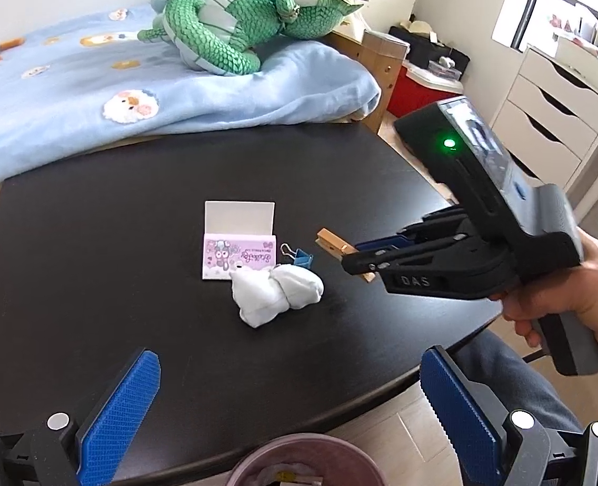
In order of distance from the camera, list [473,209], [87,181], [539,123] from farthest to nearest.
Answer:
[539,123] > [87,181] > [473,209]

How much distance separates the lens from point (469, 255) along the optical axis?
156 millimetres

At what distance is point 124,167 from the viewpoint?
1.160 ft

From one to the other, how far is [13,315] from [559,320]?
0.419m

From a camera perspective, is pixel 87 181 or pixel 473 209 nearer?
pixel 473 209

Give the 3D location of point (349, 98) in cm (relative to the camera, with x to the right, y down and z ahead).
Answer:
(8.3, -23.6, 48.8)

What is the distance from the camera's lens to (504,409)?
0.067 m

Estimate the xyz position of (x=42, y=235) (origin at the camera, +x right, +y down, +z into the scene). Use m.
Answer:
(-0.266, -0.013, 0.260)

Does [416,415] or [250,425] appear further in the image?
[416,415]

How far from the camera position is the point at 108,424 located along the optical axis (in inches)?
2.60

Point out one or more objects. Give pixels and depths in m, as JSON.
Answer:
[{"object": "blue blanket", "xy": [49, 80], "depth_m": 0.486}, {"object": "clothespin", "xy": [330, 239], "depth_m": 0.277}, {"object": "open purple-and-white card box", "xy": [239, 248], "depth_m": 0.277}, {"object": "crumpled white tissue", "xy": [276, 290], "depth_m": 0.238}, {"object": "blue binder clip", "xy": [299, 255], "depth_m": 0.280}, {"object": "green plush dragon", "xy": [233, 27], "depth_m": 0.460}]

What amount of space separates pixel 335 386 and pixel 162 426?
5.07 inches

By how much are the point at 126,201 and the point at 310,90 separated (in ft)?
1.145

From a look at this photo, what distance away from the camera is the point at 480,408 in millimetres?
69

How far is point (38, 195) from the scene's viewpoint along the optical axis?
29.7 centimetres

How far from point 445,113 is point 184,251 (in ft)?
0.785

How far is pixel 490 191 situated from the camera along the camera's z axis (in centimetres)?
13.4

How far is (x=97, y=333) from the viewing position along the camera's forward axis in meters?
0.212
